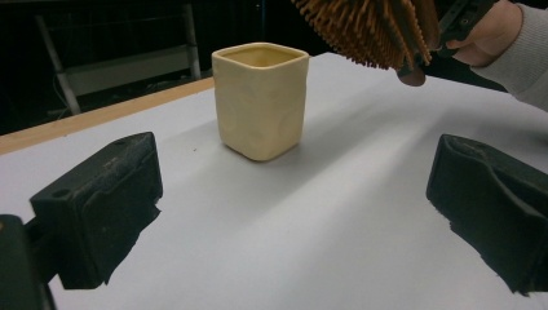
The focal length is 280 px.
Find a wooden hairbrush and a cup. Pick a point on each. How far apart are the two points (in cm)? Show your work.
Wooden hairbrush: at (385, 32), depth ≈ 19.6 cm
Cup: at (259, 69), depth ≈ 25.2 cm
Difference in the image plane ≈ 9.2 cm
Depth difference = 25.2 - 19.6 = 5.6 cm
Straight-line distance = √(difference in the image plane² + depth difference²) = √(9.2² + 5.6²) = 10.8 cm
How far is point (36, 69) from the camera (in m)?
1.482
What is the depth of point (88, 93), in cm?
156.8
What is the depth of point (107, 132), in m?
0.368
